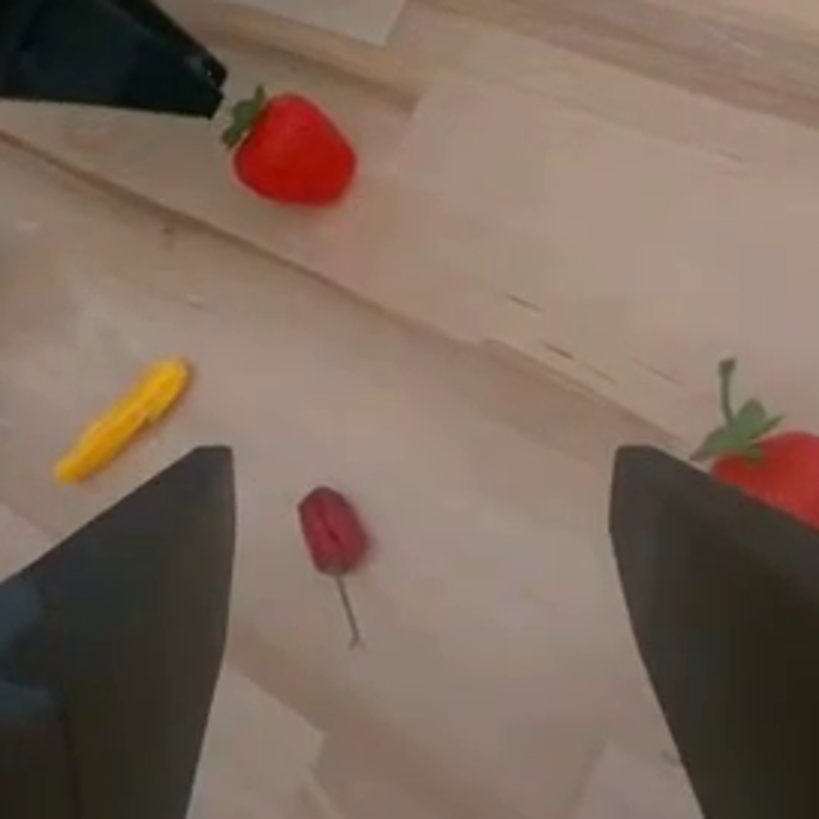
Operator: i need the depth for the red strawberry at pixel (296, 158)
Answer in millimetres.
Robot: It's 356 millimetres away.
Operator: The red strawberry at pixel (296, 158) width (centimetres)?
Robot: About 4.9 centimetres.
